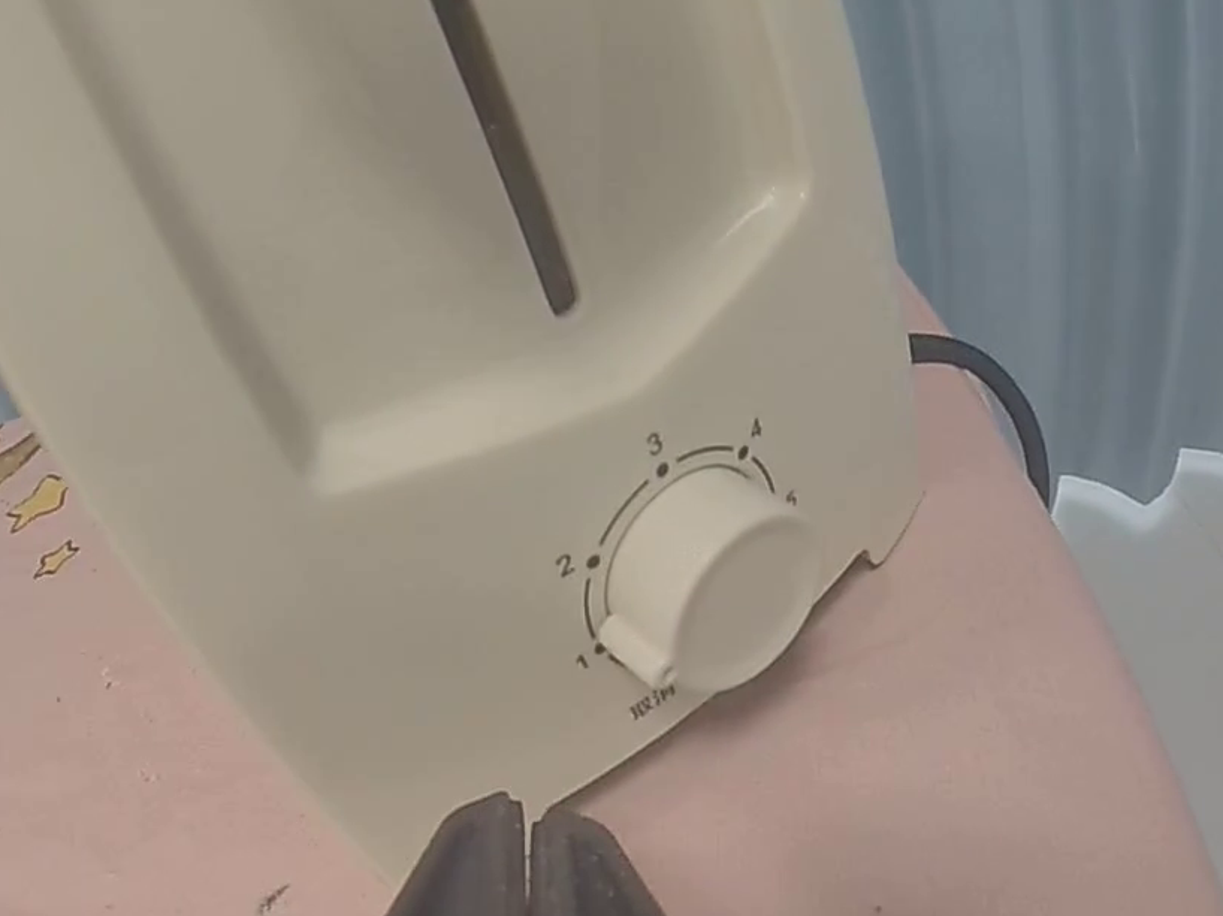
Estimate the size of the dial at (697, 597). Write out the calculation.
Physical span ≈ 2.9 cm
Endpoints: (641, 679), (771, 492)
Span in the image = sqrt((771 - 641)^2 + (679 - 492)^2) = 228 px
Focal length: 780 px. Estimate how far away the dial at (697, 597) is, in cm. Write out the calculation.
Distance = focal length * physical span / span in the image = 780 * 2.9 / 228 = 9.9 cm
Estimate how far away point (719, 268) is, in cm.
10.2
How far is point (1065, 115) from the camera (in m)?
0.680
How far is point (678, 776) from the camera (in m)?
0.123
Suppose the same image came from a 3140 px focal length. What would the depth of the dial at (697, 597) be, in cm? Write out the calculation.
Distance = focal length * physical span / span in the image = 3140 * 2.9 / 228 = 39.9 cm
